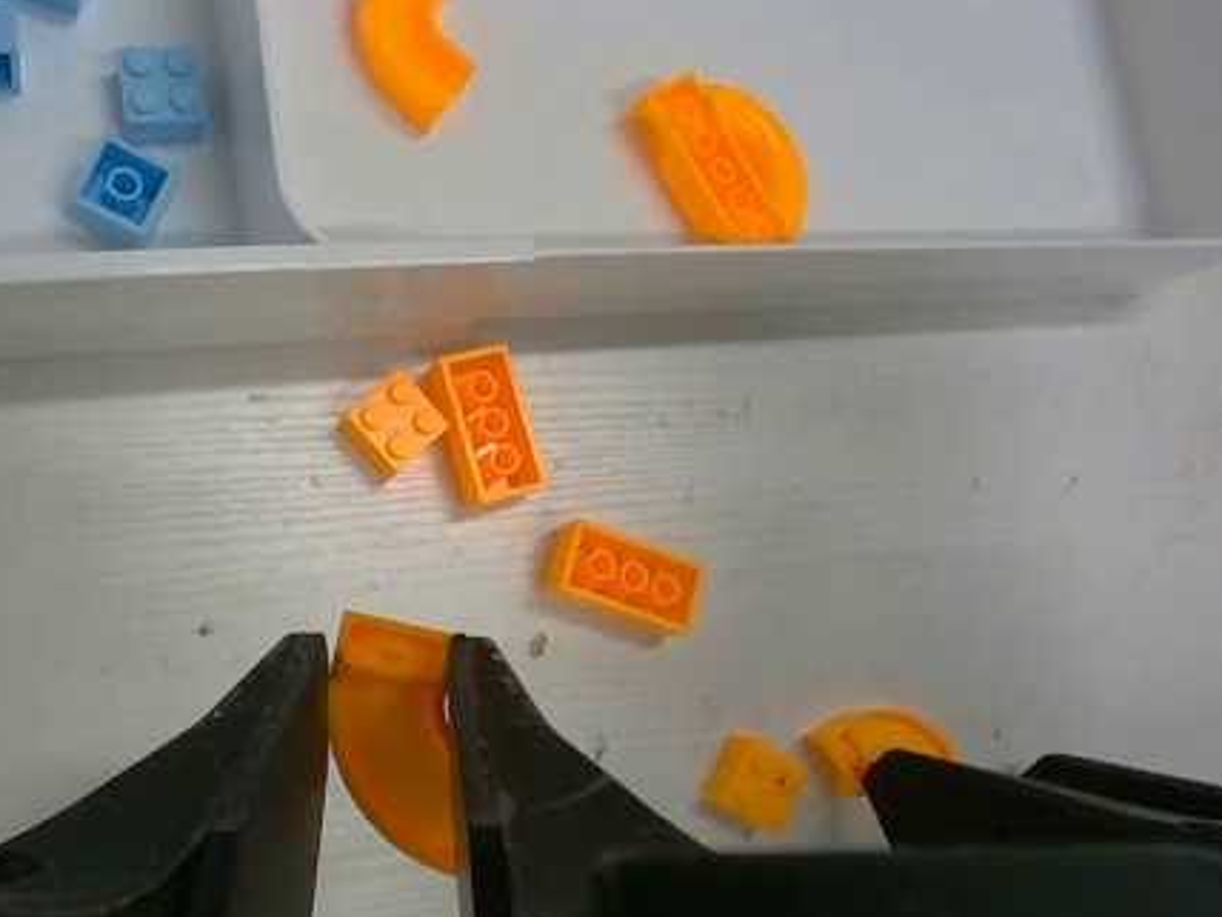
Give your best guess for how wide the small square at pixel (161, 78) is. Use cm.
1.6 centimetres.
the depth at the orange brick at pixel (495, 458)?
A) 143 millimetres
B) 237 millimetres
B
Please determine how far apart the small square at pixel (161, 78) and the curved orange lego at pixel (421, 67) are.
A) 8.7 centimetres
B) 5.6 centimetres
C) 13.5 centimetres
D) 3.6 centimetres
B
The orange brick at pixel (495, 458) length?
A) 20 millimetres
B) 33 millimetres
B
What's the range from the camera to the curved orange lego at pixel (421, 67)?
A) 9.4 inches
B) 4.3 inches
A
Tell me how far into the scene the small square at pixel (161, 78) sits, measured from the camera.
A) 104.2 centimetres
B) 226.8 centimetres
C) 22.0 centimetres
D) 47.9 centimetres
C
